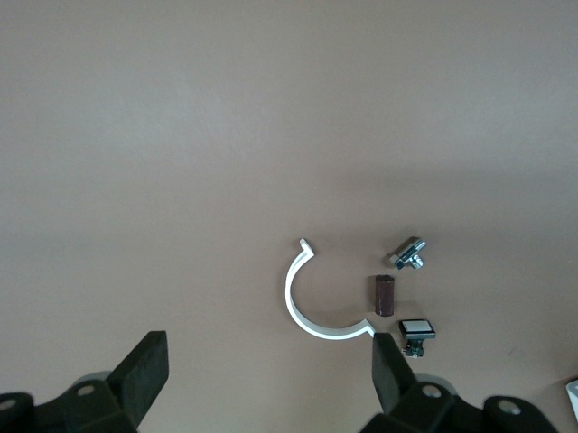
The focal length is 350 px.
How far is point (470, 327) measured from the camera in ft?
1.93

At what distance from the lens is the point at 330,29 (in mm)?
491

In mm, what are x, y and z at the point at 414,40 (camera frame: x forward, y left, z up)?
(493, -174, 256)

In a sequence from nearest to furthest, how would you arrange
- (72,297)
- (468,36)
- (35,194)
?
(468,36), (35,194), (72,297)

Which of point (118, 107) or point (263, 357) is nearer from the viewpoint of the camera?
point (118, 107)

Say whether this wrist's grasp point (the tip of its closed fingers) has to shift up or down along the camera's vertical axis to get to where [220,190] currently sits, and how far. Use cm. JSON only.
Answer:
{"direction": "up", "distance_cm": 10.8}

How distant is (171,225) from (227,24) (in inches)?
12.16

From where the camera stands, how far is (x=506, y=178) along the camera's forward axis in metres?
0.53

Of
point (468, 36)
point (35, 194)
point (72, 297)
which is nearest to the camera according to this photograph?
point (468, 36)

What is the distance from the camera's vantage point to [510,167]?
530 millimetres

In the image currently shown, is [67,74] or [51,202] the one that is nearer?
[67,74]

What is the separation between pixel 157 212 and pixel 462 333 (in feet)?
1.78

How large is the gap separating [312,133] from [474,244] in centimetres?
31.2

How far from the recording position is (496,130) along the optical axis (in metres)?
0.52

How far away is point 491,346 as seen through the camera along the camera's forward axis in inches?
23.38

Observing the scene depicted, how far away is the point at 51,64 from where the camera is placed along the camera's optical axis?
0.50 m

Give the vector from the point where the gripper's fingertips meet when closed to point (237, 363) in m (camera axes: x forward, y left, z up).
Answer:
(0.440, 0.083, -0.187)

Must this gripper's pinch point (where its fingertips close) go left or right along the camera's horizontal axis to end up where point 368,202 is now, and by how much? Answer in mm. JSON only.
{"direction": "right", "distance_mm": 128}

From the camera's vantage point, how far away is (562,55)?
0.50 meters

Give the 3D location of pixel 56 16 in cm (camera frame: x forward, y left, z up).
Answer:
(49.1, 33.3, 28.8)

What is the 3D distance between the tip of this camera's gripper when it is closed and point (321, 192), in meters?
0.39

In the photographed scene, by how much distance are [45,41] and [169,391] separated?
0.59 metres

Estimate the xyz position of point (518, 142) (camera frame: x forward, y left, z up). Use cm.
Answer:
(52.2, -34.2, 11.7)

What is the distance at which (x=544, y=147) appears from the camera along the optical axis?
0.52 m

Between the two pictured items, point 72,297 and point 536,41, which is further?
point 72,297

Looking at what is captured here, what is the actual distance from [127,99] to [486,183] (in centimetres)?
55.6

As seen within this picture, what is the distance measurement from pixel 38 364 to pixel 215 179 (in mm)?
462
